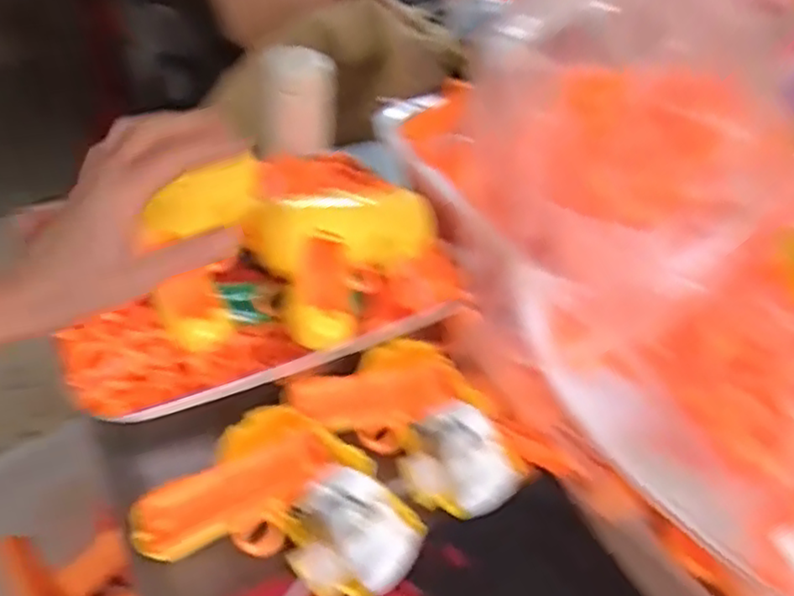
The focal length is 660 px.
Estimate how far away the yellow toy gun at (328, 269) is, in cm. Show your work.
Edges: (244, 238), (436, 238)
Real size ≈ 14.0 cm
Size in the image = 436 - 244 = 192 px
Depth = focal length × real size / size in the image = 660 × 14.0 / 192 = 48.1 cm
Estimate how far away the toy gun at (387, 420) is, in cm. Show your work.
Edges: (306, 377), (486, 514)
Real size ≈ 15.7 cm
Size in the image = √((486 - 306)² + (514 - 377)²) = 226 px
Depth = focal length × real size / size in the image = 660 × 15.7 / 226 = 45.8 cm
